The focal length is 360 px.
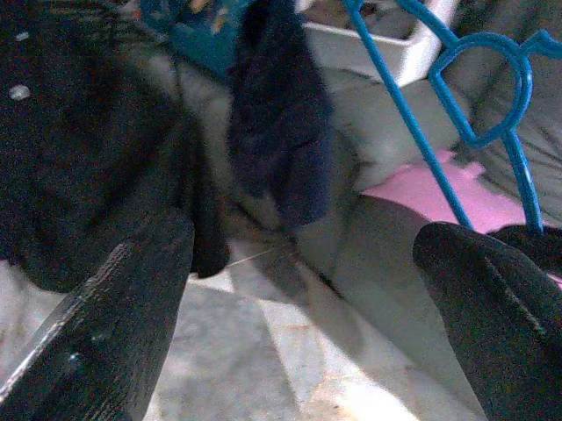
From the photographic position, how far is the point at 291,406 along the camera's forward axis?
78.6 cm

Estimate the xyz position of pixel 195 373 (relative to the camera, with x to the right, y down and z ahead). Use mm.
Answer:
(-198, 364, 803)

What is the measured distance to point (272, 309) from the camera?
0.952 m

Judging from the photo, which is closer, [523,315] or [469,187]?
[523,315]

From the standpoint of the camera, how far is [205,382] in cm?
79.2

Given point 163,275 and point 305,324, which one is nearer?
point 163,275

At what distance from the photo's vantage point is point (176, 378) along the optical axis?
789 millimetres

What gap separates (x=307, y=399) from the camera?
80.2 centimetres

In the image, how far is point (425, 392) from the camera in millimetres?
855

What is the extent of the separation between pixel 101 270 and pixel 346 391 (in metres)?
0.880

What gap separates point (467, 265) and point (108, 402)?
0.075 m

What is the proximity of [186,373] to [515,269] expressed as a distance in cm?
85.2

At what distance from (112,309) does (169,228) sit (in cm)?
2.6

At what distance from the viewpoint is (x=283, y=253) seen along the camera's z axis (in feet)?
3.610

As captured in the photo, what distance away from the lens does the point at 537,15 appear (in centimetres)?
79.1

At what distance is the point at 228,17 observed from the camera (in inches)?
33.36

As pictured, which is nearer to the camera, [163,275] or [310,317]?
[163,275]

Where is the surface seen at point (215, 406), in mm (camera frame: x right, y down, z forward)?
(-144, 416, 760)

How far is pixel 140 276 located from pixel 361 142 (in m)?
0.678

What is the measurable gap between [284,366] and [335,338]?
153mm

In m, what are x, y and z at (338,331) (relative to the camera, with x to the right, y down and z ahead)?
(0.143, 0.313, 0.935)
